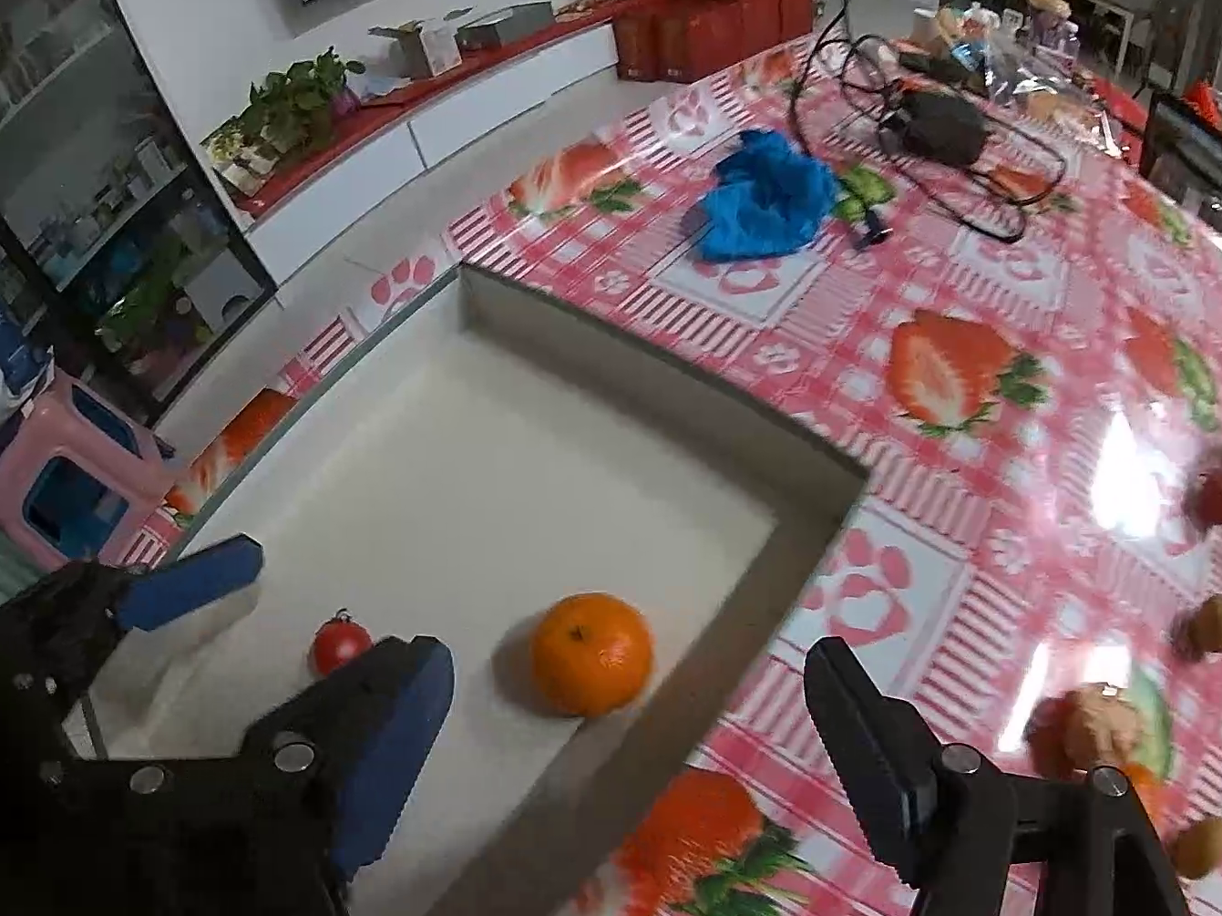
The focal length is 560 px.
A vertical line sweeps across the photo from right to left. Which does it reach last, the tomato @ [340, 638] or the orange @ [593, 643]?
the tomato
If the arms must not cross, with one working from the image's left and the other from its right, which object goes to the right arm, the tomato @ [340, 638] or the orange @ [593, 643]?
the orange
